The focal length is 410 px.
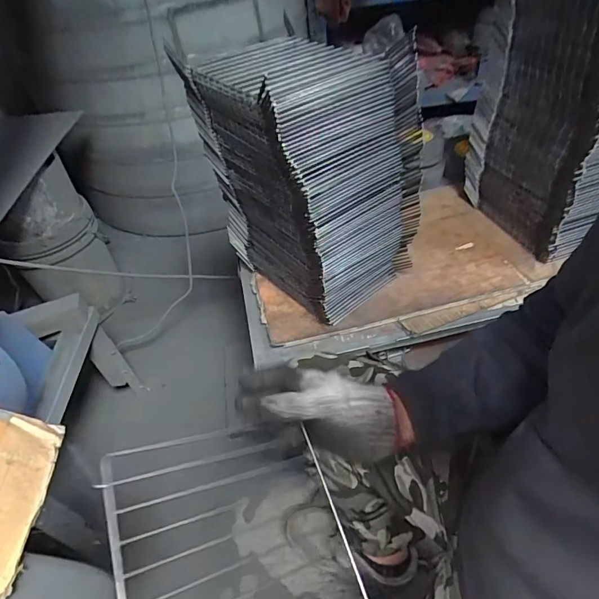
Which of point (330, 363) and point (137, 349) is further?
point (137, 349)

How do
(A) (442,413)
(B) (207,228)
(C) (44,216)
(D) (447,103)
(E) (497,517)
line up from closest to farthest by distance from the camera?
(E) (497,517) → (A) (442,413) → (C) (44,216) → (B) (207,228) → (D) (447,103)

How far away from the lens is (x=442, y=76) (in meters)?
2.295

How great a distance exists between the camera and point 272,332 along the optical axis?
2.443 ft

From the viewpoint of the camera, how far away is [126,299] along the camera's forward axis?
5.026ft

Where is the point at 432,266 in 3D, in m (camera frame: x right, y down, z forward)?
(0.270, -0.067, 0.840)

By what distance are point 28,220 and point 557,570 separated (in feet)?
4.470

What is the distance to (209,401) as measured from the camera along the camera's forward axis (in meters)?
1.305

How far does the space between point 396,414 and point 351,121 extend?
1.260 ft

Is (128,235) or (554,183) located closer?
(554,183)

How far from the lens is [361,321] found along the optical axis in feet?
2.452

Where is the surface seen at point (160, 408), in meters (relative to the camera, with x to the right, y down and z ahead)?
(-0.421, 0.331, 1.250)

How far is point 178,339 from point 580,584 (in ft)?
4.006

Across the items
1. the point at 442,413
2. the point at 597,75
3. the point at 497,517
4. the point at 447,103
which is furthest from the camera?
the point at 447,103

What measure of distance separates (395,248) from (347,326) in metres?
0.175

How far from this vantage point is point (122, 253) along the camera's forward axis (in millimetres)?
1714

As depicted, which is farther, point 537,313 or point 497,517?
point 537,313

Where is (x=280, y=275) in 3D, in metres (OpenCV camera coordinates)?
(-0.036, -0.046, 0.791)

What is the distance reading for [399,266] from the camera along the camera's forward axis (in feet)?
2.680

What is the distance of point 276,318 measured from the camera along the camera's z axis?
30.49 inches

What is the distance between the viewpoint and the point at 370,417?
398mm

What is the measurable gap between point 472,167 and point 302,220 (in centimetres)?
57.9

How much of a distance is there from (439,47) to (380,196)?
2.195 metres
